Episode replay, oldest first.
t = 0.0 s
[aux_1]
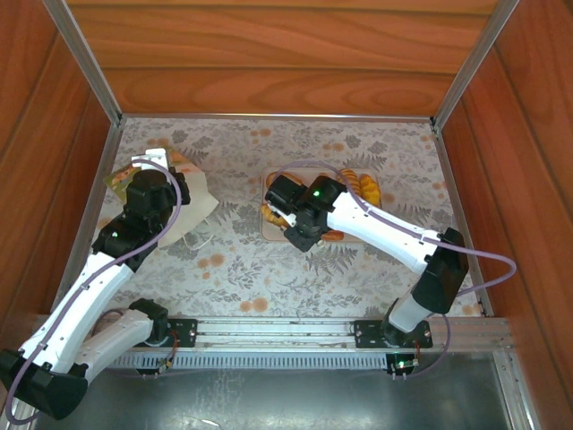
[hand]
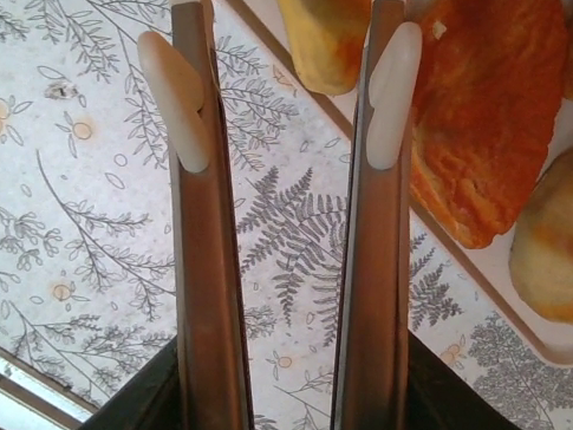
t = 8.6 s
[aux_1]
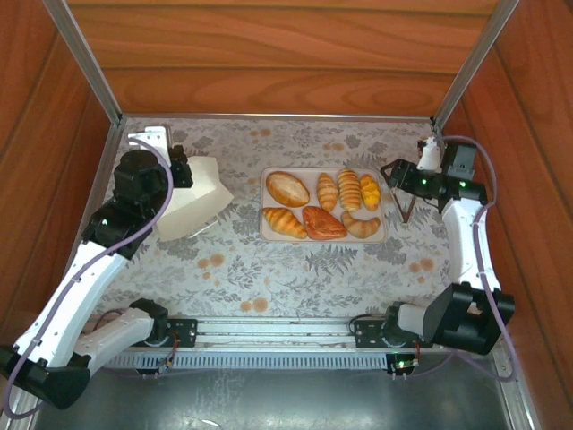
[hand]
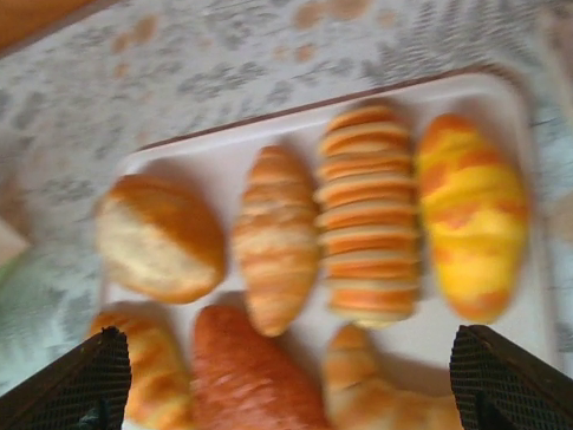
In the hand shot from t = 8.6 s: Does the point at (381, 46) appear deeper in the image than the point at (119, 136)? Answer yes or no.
no

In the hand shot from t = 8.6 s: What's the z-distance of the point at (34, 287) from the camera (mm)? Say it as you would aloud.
five hundred twenty-one millimetres

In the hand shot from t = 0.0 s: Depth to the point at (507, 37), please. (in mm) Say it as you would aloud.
one hundred ninety-eight millimetres

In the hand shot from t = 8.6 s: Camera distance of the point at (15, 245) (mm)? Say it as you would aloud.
five hundred eleven millimetres

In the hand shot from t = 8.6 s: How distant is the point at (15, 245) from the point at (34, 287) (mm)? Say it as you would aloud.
fifty-two millimetres

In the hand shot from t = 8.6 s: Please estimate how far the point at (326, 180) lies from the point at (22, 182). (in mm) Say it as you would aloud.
four hundred fifty-six millimetres

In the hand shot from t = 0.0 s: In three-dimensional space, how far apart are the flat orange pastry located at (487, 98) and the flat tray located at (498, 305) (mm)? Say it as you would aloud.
one hundred forty millimetres

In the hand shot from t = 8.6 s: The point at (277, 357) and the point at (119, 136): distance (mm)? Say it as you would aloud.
three hundred fifteen millimetres

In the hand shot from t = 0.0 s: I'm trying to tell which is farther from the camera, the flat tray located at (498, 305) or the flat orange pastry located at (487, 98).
the flat tray

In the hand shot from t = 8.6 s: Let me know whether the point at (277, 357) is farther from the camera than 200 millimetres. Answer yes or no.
yes

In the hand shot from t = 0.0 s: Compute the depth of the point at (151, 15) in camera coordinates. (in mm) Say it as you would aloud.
two hundred four millimetres

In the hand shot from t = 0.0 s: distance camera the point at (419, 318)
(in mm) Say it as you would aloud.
two hundred eighty-nine millimetres

